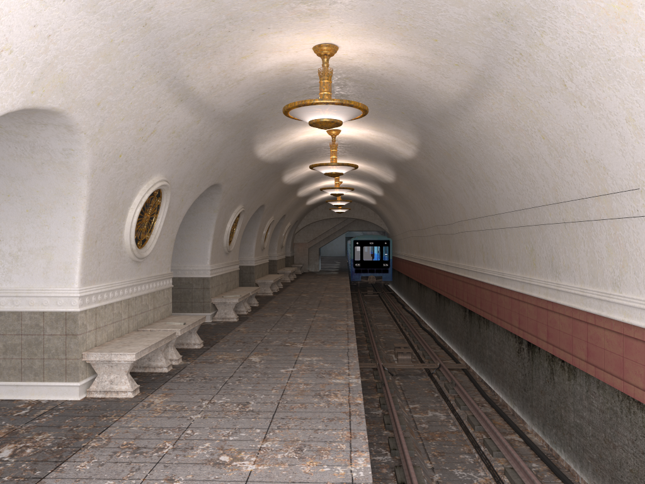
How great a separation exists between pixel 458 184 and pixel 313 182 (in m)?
9.76

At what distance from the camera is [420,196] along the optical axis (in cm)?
1505

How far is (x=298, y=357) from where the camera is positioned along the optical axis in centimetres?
843

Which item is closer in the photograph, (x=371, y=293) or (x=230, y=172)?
(x=230, y=172)

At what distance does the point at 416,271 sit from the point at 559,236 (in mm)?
14193

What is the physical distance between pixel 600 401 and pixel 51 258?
20.3ft

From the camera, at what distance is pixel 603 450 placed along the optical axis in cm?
595

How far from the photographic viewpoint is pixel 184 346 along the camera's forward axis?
30.0ft

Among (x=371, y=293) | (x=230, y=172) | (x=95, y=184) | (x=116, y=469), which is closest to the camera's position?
(x=116, y=469)

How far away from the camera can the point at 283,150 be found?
12.2 meters

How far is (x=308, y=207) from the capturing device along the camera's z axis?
27766 millimetres

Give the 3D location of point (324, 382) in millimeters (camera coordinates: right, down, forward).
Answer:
(27, 1734, 6911)

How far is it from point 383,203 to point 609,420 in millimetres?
18297

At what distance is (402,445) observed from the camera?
6954 mm

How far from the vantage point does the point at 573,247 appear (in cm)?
634

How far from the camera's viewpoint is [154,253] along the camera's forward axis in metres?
8.52

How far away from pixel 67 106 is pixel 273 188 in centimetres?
1111

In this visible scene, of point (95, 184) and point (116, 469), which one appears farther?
point (95, 184)

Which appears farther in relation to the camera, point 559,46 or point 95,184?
point 95,184

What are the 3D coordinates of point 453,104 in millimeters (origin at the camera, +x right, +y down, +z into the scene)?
(1715, -1789, 7294)

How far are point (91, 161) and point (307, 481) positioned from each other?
12.5 ft

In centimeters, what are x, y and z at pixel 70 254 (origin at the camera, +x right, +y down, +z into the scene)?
(-278, 14, 616)

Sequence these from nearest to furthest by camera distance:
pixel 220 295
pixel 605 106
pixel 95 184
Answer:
pixel 605 106 → pixel 95 184 → pixel 220 295
